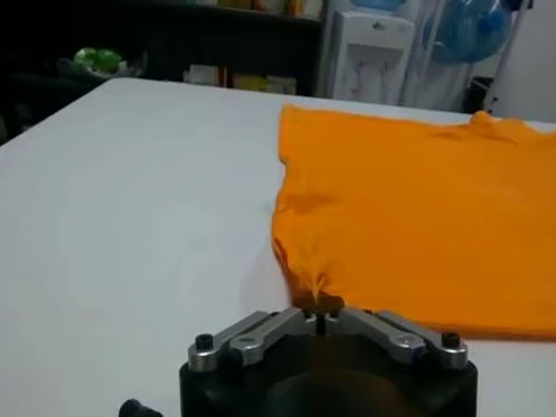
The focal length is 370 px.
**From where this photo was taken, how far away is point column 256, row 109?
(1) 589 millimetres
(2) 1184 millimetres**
1

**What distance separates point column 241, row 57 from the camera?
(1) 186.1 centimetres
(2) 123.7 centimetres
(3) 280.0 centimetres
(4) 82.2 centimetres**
1

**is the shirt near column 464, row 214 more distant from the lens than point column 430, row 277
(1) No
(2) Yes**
2

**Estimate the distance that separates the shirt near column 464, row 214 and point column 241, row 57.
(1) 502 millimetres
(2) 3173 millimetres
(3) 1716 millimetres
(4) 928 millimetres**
3

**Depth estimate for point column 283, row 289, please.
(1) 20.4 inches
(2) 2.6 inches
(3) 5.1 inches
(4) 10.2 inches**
4

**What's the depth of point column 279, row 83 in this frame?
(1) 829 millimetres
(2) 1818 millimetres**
2

